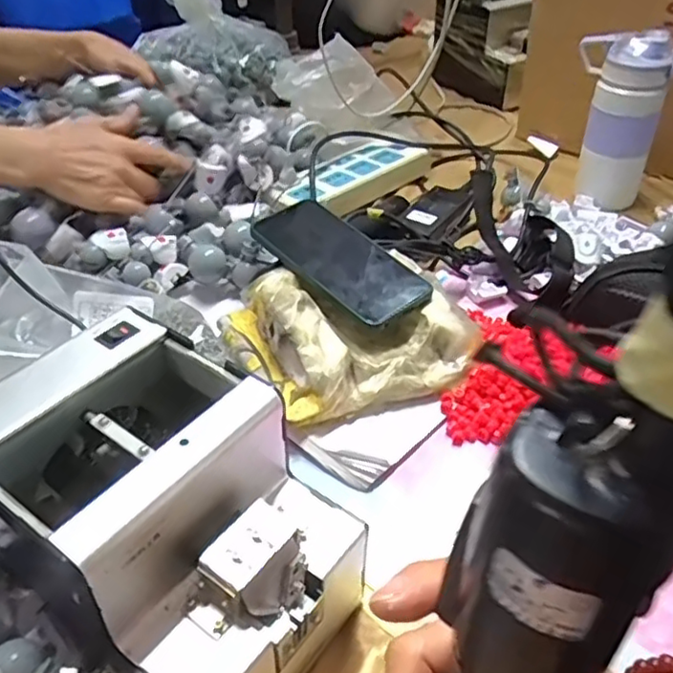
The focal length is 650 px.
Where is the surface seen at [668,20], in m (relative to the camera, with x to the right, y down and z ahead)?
(0.470, -0.447, 0.924)

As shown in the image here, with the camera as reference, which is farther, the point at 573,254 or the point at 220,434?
the point at 573,254

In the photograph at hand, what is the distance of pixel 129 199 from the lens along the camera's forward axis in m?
0.685

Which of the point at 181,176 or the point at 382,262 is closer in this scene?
the point at 382,262

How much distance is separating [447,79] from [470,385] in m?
0.917

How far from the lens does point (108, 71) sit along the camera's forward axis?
0.792 m

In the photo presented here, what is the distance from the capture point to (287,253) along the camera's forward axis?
581 mm

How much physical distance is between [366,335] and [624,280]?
236 millimetres

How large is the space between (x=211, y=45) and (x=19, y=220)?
2.260 feet

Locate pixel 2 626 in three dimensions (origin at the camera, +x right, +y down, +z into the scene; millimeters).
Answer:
(-168, 146, 328)

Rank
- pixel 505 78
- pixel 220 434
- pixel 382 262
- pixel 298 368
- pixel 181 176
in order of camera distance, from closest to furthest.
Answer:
pixel 220 434 < pixel 298 368 < pixel 382 262 < pixel 181 176 < pixel 505 78

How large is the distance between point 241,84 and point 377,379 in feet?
2.769

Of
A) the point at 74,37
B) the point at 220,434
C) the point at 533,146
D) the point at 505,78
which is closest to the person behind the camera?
the point at 220,434

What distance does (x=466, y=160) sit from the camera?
3.002 ft

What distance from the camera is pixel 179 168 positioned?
2.422 feet

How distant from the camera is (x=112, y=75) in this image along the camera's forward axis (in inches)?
31.08

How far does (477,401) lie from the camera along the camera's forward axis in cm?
52.3

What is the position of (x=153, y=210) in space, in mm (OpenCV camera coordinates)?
(-193, -132, 688)

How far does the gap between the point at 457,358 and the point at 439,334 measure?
25 millimetres

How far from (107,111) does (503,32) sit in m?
0.810

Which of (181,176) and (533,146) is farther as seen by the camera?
(533,146)

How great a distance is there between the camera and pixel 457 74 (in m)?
1.244

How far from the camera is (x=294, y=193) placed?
0.784 metres
